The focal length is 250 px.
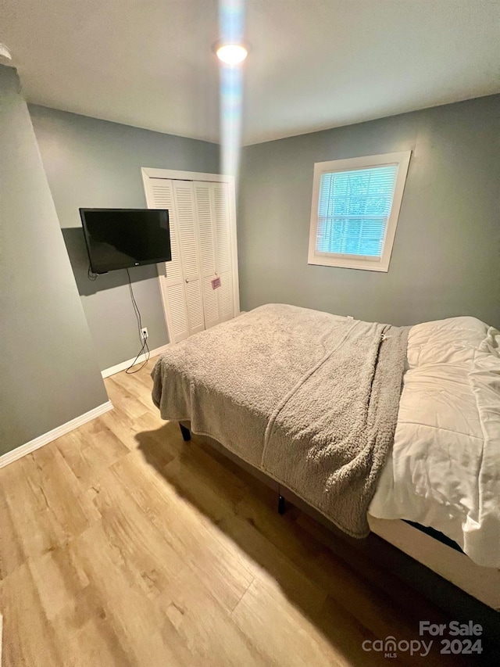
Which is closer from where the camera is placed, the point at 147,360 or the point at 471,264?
the point at 471,264

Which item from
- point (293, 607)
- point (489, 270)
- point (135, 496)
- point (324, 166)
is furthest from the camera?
point (324, 166)

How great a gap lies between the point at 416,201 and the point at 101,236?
2.84 m

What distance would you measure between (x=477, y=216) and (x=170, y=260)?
2887mm

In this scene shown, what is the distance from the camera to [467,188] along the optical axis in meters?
2.06

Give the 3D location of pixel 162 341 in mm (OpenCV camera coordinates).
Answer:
(-1110, 99, 3176)

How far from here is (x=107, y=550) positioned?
4.27 ft

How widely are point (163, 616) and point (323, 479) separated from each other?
0.91m

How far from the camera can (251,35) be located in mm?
1207

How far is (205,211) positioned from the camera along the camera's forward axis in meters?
3.17

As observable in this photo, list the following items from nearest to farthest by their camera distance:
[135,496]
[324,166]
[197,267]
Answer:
1. [135,496]
2. [324,166]
3. [197,267]

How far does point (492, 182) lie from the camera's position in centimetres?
197

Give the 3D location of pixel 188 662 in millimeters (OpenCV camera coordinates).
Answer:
(-236, 1263, 966)

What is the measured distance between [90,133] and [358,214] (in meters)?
2.60

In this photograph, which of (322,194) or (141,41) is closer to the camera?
(141,41)

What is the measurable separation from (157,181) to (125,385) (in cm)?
216

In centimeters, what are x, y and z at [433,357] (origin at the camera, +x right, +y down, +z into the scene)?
(105, 14, 144)

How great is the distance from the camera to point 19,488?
1624 mm

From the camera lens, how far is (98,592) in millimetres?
1157

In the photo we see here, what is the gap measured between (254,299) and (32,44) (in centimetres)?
301

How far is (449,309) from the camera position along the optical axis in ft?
7.77

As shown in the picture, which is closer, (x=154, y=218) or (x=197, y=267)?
(x=154, y=218)

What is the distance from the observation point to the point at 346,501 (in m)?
1.00
